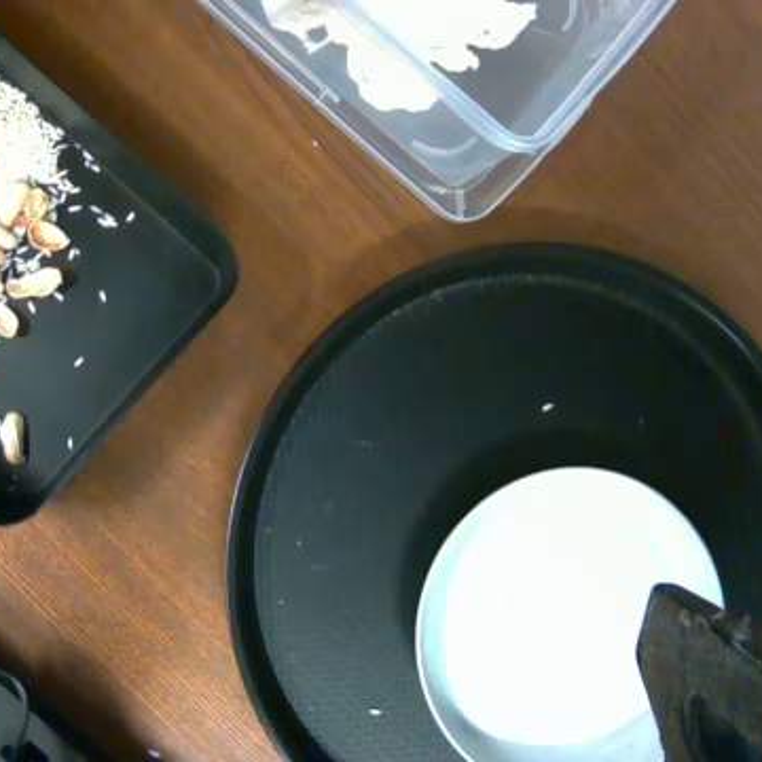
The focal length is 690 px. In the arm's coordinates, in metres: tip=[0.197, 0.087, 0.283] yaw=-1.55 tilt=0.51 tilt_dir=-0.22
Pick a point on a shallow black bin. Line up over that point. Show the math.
Shallow black bin: pixel (534, 358)
Going straight down, the gripper lands at: (242, 464)
Gap right in the picture: about 0.172 m
Gap up in the picture: about 0.061 m
Picture right, in the arm's axes = (cos(yaw), sin(yaw)) = (cos(-1.55), sin(-1.55)) = (0.021, -1.000)
Picture up, in the arm's axes = (-sin(yaw), cos(yaw)) = (1.000, 0.021)
Move = gap right * picture right + gap up * picture up = 0.172 * (0.021, -1.000) + 0.061 * (1.000, 0.021) = (0.065, -0.171) m
Goal = tip + move = (0.197, 0.087) + (0.065, -0.171) = (0.262, -0.084) m
Length of the move = sqrt(0.065^2 + (-0.171)^2) = 0.183 m
Already lined up (within 0.02 m)? 0.183 >= 0.02, so no
